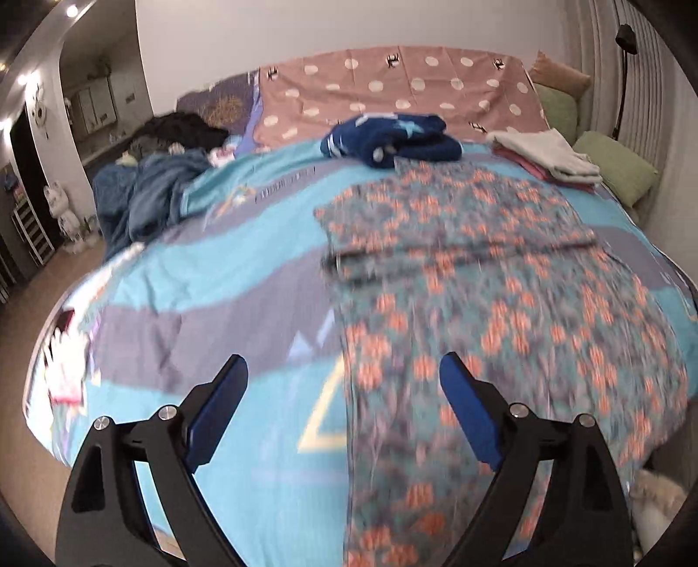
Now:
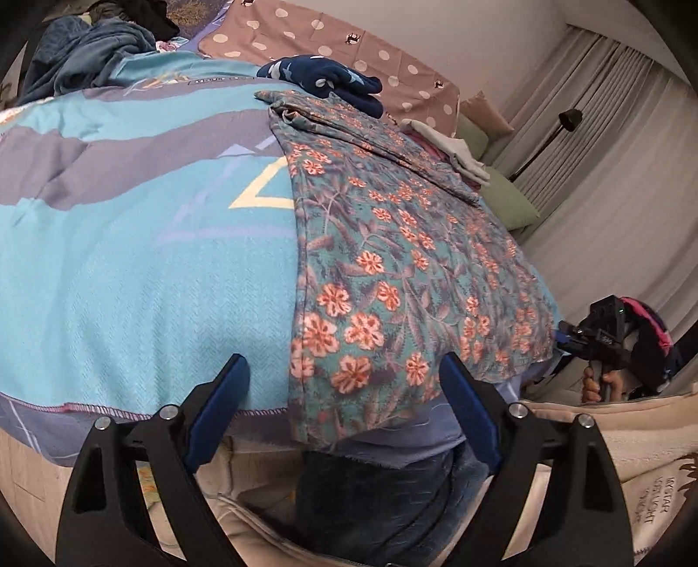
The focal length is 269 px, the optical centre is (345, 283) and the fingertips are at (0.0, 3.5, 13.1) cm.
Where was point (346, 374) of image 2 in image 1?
out of view
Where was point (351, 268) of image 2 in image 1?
[397, 505]
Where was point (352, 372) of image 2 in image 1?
out of view
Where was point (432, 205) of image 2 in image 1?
[533, 324]
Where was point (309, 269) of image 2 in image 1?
[352, 524]
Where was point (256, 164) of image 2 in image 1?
[315, 382]
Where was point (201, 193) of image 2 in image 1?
[275, 427]
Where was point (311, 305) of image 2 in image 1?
[354, 547]
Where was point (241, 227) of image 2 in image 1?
[308, 473]
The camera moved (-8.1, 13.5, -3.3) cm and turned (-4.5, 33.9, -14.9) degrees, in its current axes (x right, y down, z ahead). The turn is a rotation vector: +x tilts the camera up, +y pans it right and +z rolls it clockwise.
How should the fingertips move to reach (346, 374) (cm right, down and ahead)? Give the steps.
Same point in image 1: out of view, so can't triangulate
Estimated depth ≈ 12.1 cm
Right of the camera = (x - centre x) × depth / focal length = (346 - 345) × 12.1 / 269 = 0.0 cm
Down from the camera = (y - centre y) × depth / focal length = (374 - 283) × 12.1 / 269 = 4.1 cm
Offset = (right, down, depth) - fingertips = (0.0, 4.1, 12.1) - (0.0, 3.5, 13.1) = (0.0, 0.6, -1.0) cm
Between the fingers? yes
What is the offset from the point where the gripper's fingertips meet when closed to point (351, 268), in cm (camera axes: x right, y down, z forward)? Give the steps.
Same point in image 1: (397, 505)
Lens distortion: too large to triangulate
Estimated depth ≈ 15.0 cm
Right of the camera = (x - centre x) × depth / focal length = (351 - 345) × 15.0 / 269 = 0.3 cm
Down from the camera = (y - centre y) × depth / focal length = (268 - 283) × 15.0 / 269 = -0.8 cm
Offset = (right, down, depth) - fingertips = (0.3, -0.8, 15.0) - (0.0, 3.5, 13.1) = (0.3, -4.3, 1.9) cm
Between the fingers? no
